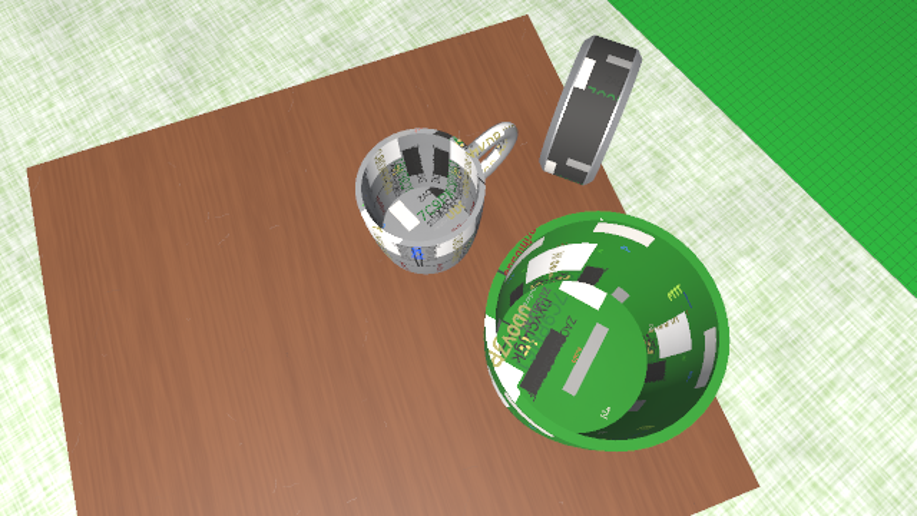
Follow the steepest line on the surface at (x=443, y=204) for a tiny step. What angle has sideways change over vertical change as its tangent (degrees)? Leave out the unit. 90
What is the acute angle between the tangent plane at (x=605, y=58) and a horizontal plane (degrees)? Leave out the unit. 12
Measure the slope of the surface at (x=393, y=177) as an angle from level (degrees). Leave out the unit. 86
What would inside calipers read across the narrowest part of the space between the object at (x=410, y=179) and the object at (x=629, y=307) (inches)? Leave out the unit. 1.2
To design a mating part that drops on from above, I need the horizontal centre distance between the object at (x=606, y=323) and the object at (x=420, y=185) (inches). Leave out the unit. 4.8
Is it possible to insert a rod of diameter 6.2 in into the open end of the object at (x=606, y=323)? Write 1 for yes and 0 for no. 0
